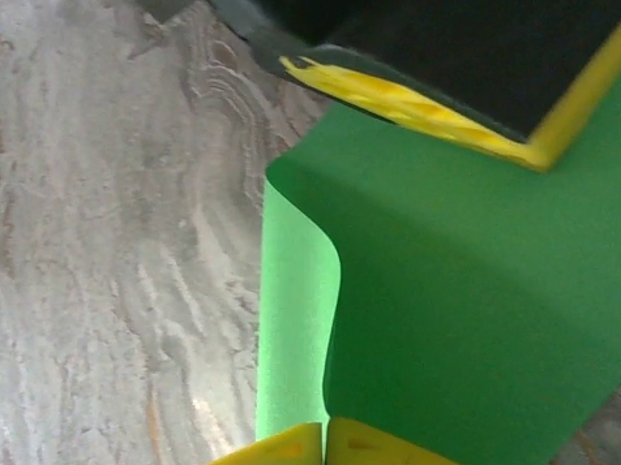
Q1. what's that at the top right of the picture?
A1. it's a black object with a yellow edge, but it's not clear exactly what it is.

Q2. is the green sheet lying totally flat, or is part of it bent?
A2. part of it is bent over

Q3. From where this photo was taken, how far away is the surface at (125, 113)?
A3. 180 mm from the camera.

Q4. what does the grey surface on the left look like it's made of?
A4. wood or wood-look material

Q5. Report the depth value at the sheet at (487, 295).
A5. 112 mm.

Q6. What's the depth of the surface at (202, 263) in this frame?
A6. Around 149 mm.

